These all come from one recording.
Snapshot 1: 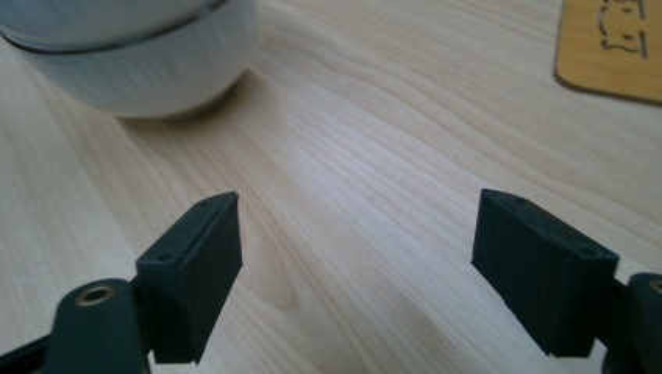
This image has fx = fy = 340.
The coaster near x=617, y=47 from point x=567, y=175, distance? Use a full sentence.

distance from the coaster near x=617, y=47 to point x=567, y=175 is roughly 108 millimeters

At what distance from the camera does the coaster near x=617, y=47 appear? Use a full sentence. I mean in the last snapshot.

Measured from the camera, the coaster near x=617, y=47 is 199 millimeters away.

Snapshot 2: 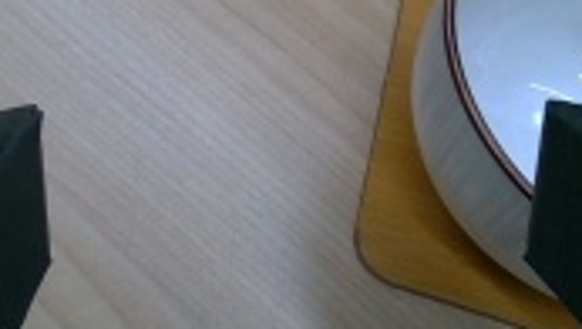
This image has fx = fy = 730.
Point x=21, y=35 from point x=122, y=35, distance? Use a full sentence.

distance from point x=21, y=35 to point x=122, y=35 is roughly 32 millimeters

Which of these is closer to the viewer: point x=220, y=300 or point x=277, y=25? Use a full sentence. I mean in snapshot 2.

Between point x=277, y=25 and point x=220, y=300, the nearer to the camera turns out to be point x=220, y=300.

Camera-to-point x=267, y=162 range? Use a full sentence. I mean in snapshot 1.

The scene depth at point x=267, y=162 is 171 millimeters.

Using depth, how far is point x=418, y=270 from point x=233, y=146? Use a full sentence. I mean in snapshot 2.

The direct distance between point x=418, y=270 and point x=233, y=146 works out to 65 millimeters.

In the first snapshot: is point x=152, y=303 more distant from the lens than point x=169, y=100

No.

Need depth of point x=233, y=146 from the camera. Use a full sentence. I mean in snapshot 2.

Point x=233, y=146 sits 223 millimeters from the camera.

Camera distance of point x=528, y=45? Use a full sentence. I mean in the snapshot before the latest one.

In camera coordinates, point x=528, y=45 has a depth of 210 millimeters.

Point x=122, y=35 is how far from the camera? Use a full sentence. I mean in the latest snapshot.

The camera is separated from point x=122, y=35 by 230 millimeters.

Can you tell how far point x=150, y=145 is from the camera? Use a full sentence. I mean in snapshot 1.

From the lens, point x=150, y=145 is about 183 millimeters away.

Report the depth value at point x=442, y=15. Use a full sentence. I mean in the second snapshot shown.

The distance between the lens and point x=442, y=15 is 176 millimeters.

